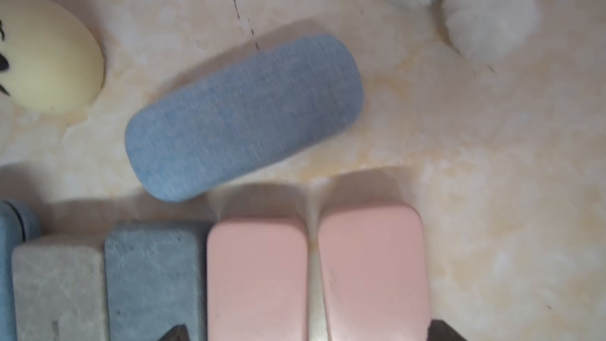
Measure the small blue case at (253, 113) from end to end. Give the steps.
Actual size ≈ 16.5 cm
Endpoints: (133, 168), (357, 67)
Apparent size = √((357 − 133)² + (168 − 67)²) = 246 px
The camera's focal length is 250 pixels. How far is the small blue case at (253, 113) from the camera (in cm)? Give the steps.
Depth = focal length × actual size ÷ apparent size = 250 × 16.5 ÷ 246 = 16.8 cm
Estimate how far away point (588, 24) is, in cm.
18.2
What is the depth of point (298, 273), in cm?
17.2
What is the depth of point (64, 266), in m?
0.17
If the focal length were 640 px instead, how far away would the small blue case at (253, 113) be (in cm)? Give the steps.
Depth = focal length × actual size ÷ apparent size = 640 × 16.5 ÷ 246 = 42.9 cm
